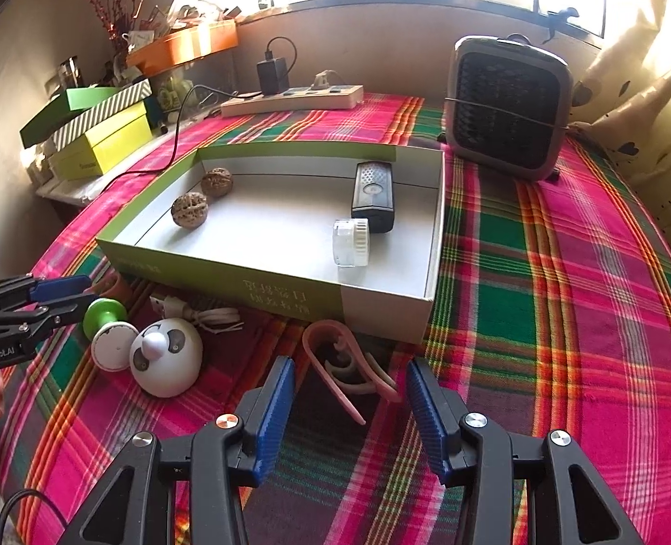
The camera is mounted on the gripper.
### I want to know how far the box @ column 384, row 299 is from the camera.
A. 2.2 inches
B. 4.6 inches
B.

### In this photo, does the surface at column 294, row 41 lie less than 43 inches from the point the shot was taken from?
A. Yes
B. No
A.

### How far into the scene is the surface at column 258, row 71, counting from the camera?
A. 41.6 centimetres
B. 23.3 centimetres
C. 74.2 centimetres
A.

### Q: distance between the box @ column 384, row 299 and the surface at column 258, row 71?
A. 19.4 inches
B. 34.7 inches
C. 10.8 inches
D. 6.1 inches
A.

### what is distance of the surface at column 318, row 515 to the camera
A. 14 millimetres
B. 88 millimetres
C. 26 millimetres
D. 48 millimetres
B.

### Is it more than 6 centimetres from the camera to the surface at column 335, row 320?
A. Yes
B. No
A.

